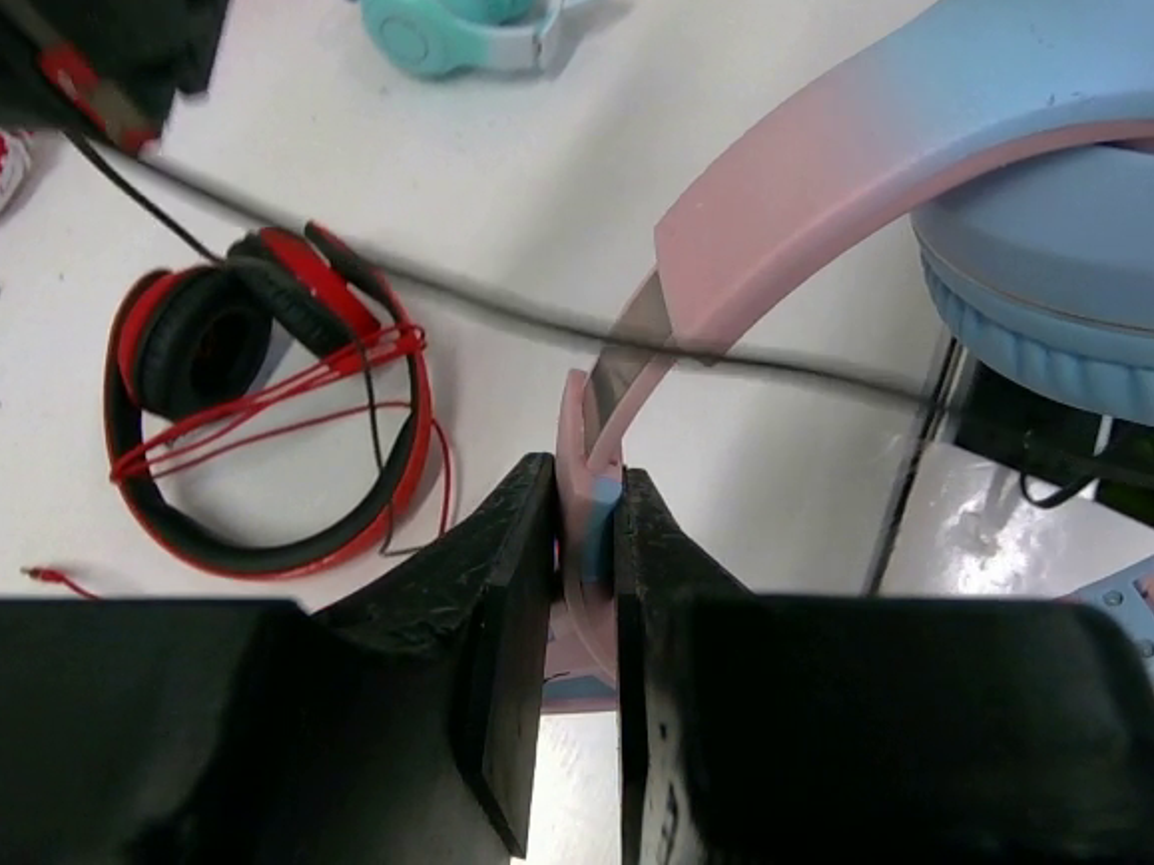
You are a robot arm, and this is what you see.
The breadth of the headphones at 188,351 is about 16.5 cm.
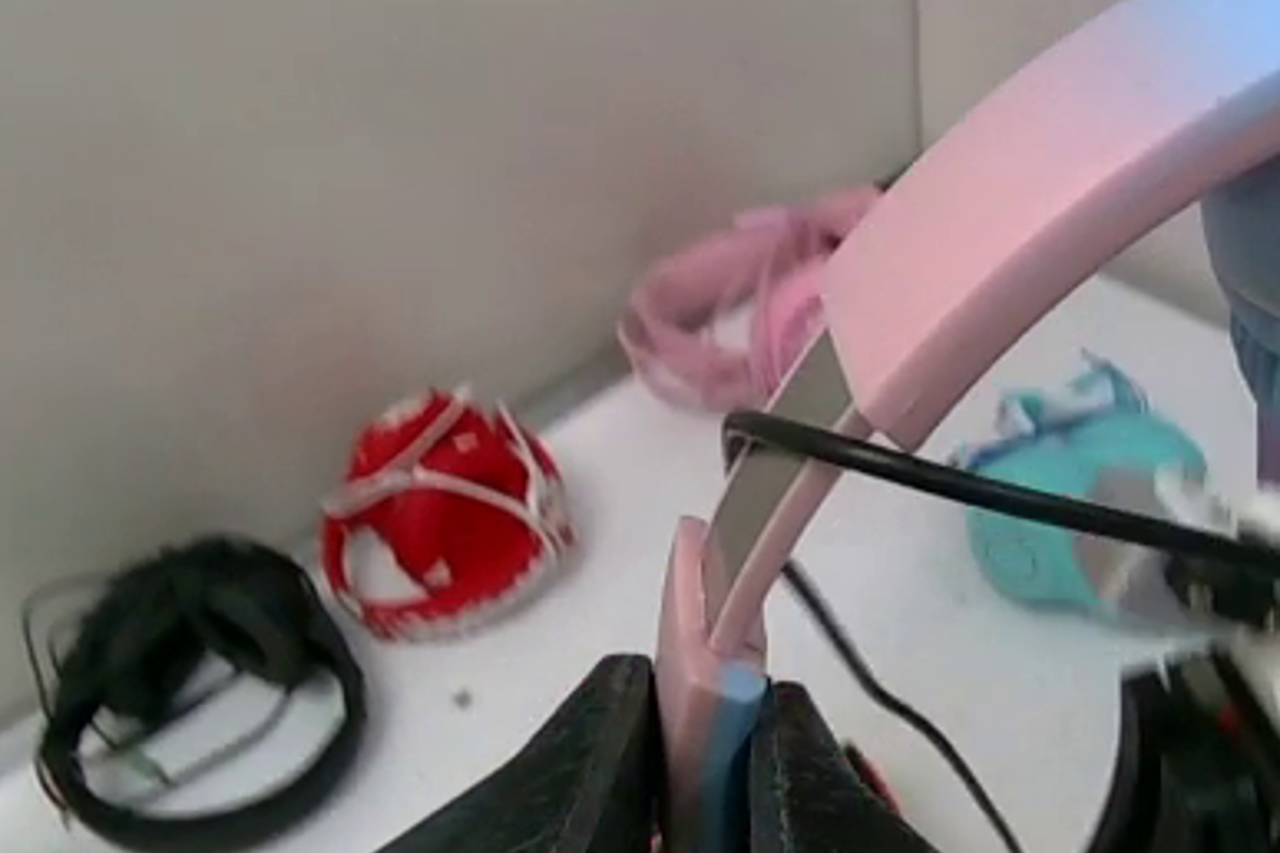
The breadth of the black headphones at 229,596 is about 16.3 cm.
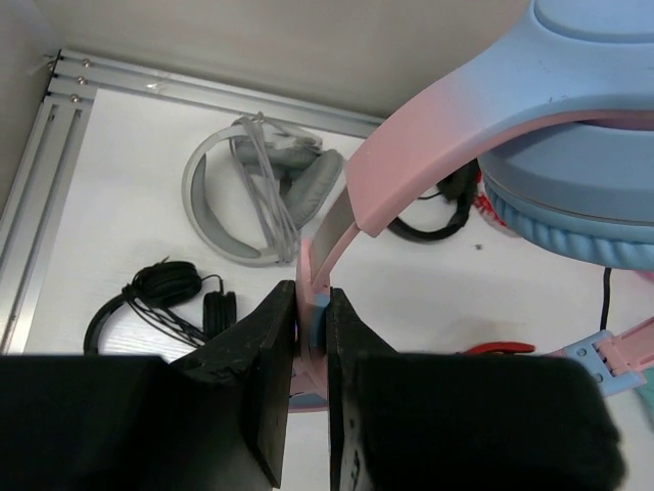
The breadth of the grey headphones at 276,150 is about 15.4 cm.
